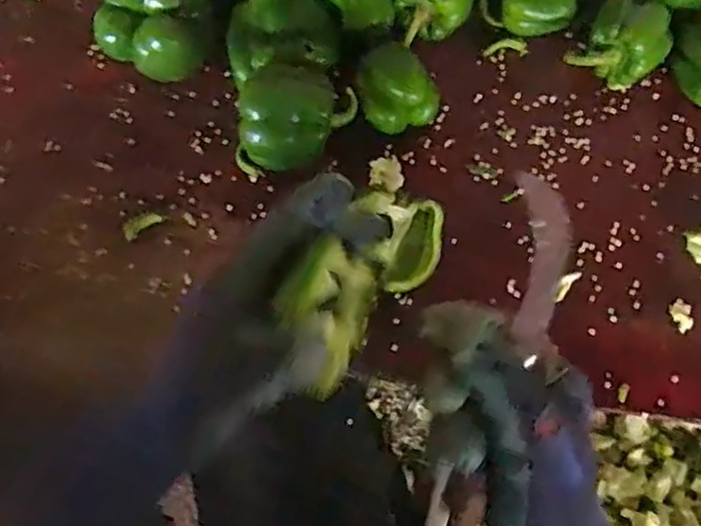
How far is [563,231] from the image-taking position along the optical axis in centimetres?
50.7

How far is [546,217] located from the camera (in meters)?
0.516

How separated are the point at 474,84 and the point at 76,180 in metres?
0.340

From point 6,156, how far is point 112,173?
0.089 m

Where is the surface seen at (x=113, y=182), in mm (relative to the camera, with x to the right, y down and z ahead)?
(-189, -67, 558)

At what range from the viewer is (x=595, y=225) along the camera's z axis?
0.511m

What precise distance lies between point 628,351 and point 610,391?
0.108 ft

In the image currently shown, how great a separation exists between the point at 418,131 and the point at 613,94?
0.172 m

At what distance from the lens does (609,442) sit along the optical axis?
2.363ft

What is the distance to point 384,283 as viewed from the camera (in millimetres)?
495

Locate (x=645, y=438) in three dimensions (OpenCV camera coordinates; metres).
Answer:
(0.328, 0.192, 0.725)

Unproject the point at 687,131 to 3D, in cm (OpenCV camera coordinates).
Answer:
(28.6, -11.2, 53.4)

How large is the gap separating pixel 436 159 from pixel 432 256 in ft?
0.313

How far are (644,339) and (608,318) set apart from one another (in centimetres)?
2.9

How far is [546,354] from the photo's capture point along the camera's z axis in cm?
34.1

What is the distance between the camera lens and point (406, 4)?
547mm

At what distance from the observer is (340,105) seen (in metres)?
0.525

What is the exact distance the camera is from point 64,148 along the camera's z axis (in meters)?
0.571
